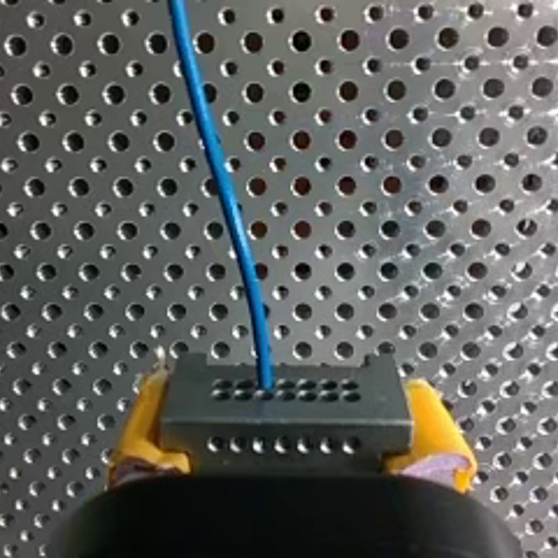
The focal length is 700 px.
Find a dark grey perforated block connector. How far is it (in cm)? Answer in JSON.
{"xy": [326, 424], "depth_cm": 10.9}
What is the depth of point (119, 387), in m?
0.351
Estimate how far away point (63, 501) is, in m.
0.376
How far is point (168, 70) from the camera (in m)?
0.298
